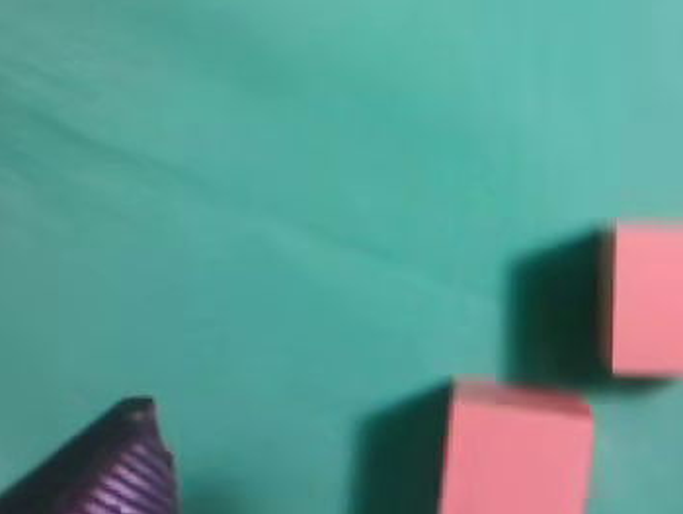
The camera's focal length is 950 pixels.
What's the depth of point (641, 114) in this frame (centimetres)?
It's 23.3 cm away.
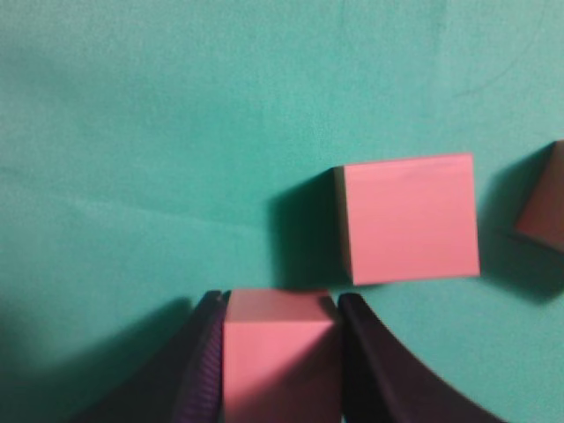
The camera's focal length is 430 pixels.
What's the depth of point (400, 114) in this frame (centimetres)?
It's 13.4 cm away.
